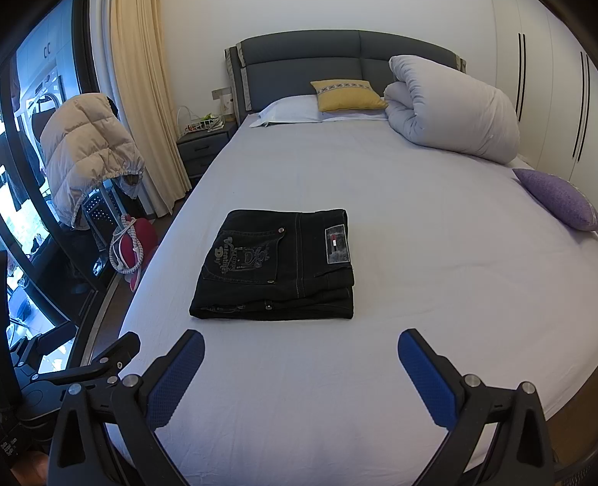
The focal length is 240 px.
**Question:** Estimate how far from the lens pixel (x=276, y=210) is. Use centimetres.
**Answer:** Roughly 60.4 centimetres.

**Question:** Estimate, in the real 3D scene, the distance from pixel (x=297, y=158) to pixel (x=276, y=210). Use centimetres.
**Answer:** Roughly 35.7 centimetres.

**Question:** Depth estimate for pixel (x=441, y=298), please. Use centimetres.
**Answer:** Roughly 35.3 centimetres.

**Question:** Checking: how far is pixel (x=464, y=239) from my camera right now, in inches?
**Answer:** Roughly 18.0 inches.

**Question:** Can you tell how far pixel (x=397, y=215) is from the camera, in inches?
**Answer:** Roughly 21.3 inches.

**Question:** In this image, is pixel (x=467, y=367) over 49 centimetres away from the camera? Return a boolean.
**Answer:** False

